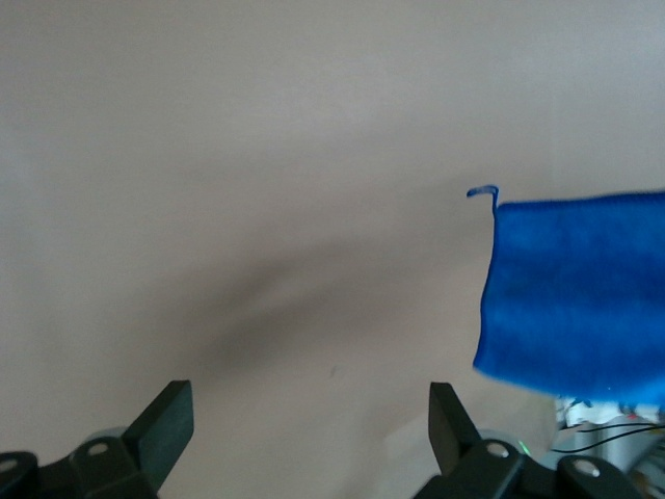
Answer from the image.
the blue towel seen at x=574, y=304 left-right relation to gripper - Right.
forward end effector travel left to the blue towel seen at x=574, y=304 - 4.6 in.
